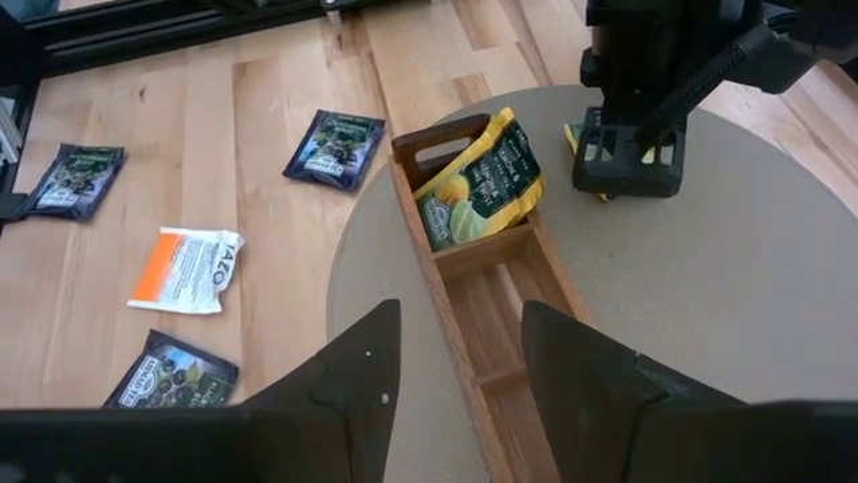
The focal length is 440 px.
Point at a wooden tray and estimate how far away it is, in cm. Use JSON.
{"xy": [496, 273], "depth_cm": 30.0}
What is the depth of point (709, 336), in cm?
27.6
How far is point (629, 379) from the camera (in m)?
0.07
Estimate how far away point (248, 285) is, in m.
0.32
